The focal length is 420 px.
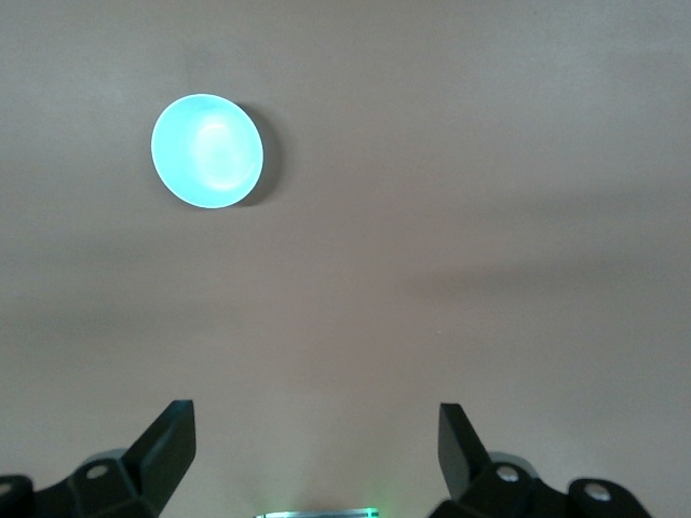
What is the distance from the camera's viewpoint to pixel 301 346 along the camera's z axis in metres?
0.56

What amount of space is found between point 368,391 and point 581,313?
0.30 metres

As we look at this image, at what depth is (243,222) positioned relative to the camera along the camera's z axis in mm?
513

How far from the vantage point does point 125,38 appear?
0.45 meters

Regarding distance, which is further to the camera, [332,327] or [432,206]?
[332,327]

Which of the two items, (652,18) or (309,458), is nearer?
(652,18)

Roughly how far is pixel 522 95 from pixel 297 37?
0.26 m

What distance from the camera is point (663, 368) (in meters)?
0.56

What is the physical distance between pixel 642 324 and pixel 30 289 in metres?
0.81

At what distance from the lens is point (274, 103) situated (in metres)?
0.47

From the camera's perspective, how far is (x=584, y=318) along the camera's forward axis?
21.45 inches

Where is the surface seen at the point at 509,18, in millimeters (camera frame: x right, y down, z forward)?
(172, -259, 443)

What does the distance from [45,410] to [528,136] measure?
74.7cm

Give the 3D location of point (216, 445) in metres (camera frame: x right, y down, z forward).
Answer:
(-0.195, 0.273, 0.613)

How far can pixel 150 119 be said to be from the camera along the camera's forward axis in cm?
47.8

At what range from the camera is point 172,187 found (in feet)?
1.52

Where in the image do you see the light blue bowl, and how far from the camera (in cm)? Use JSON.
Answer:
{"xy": [207, 149], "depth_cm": 48.4}

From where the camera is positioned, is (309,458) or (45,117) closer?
(45,117)
